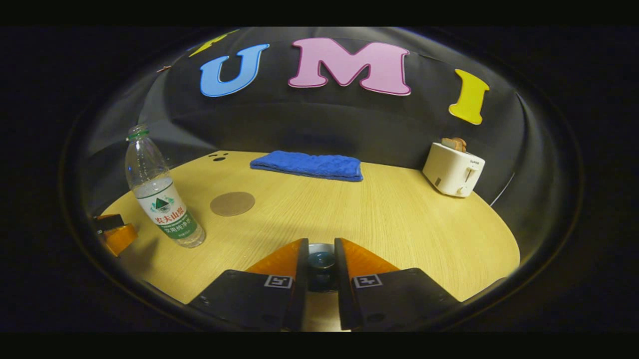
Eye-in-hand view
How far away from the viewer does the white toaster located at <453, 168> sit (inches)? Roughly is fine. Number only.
13
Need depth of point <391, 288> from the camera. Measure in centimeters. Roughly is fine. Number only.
6
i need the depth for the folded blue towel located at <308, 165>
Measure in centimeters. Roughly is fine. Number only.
51
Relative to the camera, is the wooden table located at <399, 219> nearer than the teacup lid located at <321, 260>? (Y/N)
N
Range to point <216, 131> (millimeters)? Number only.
577
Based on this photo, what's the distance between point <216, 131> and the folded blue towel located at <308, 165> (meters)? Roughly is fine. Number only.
0.48
